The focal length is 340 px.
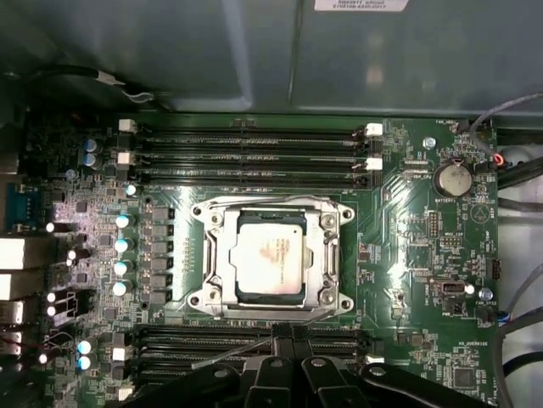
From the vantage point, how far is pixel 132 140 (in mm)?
201

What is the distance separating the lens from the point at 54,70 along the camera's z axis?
0.510 ft

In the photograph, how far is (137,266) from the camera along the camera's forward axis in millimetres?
211

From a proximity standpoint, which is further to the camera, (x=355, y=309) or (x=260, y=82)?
(x=355, y=309)

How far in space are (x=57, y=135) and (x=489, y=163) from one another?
272 mm

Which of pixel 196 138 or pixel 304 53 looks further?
pixel 196 138

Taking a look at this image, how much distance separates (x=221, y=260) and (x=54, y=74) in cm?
12.8

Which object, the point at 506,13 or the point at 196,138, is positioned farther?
the point at 196,138

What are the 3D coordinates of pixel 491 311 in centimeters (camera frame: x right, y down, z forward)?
(13.1, 6.1, 19.8)

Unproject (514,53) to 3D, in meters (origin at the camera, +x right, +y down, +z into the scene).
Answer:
(0.102, -0.065, 0.140)

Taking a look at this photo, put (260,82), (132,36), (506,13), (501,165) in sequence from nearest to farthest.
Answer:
(506,13), (132,36), (260,82), (501,165)

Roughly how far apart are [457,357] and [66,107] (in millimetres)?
285

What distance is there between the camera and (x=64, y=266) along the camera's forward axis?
21.1 cm

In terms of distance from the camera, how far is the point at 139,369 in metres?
0.201

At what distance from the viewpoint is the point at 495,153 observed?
0.193 meters

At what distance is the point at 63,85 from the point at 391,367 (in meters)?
0.199

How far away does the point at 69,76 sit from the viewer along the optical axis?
168 mm

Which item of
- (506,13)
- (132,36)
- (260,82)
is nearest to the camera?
(506,13)

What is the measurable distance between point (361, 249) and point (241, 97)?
0.389 ft

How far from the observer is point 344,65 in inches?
6.06

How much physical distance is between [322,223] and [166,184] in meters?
0.101

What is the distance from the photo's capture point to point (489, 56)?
142mm

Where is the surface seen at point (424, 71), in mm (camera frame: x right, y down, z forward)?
(72, -65, 157)
